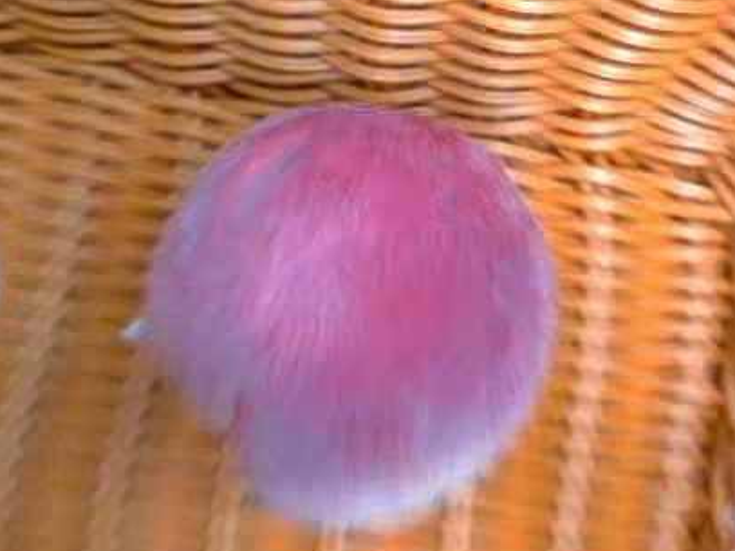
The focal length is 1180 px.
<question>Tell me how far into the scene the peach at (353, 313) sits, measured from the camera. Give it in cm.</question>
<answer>18.9 cm</answer>
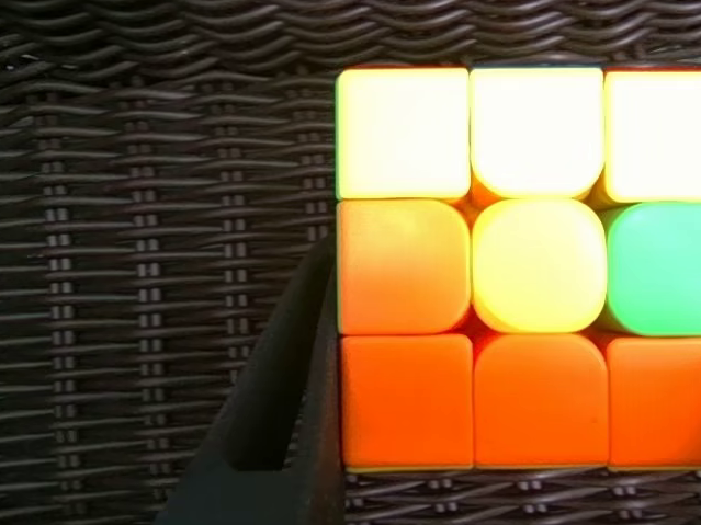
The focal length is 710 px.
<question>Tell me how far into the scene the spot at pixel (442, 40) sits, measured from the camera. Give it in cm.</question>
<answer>17.1 cm</answer>
